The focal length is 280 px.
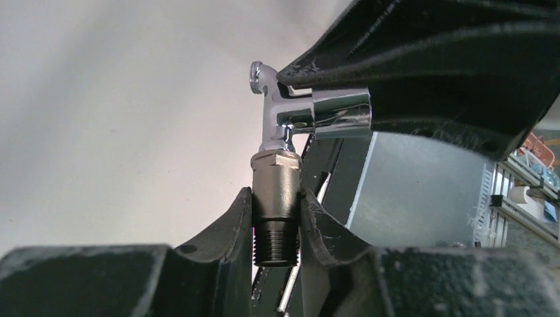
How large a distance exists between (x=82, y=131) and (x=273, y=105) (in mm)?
308

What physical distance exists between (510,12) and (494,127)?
54 millimetres

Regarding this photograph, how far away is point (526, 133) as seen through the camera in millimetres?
141

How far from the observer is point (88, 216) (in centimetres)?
33.8

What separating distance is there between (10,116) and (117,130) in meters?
0.106

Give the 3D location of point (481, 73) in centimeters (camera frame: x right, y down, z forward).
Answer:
(9.2, -3.9, 12.9)

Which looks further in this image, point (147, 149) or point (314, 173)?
point (314, 173)

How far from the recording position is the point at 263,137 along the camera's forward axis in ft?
0.495

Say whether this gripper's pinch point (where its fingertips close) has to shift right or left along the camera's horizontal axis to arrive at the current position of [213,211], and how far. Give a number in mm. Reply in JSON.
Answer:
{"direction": "left", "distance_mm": 94}

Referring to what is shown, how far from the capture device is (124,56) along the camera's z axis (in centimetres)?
37.8

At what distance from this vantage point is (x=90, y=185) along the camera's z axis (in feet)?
1.125

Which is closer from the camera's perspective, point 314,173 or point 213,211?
point 213,211

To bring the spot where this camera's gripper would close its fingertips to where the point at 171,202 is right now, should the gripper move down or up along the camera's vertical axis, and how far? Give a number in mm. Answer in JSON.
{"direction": "down", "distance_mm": 40}

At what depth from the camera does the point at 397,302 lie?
0.108 ft

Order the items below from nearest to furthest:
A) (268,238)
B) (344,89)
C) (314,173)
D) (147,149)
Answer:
1. (268,238)
2. (344,89)
3. (147,149)
4. (314,173)

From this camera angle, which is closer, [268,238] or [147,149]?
[268,238]

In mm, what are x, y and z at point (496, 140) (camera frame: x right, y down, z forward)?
(111, -10, 146)

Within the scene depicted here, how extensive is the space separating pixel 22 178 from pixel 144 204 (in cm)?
13.0

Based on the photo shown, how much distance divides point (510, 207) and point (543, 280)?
32.96 inches

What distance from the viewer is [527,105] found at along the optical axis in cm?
13.4

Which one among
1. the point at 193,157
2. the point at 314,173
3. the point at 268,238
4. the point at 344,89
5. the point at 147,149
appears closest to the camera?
the point at 268,238

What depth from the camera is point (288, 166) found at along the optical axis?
0.137 m

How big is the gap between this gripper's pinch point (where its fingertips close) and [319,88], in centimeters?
6.0

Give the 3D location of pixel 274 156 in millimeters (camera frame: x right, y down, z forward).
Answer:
(-3, -1, 136)

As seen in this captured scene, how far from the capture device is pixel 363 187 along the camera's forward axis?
517mm

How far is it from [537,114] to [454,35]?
0.191 ft

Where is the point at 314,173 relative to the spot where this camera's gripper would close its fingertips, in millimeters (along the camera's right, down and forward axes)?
(57, 5, 329)
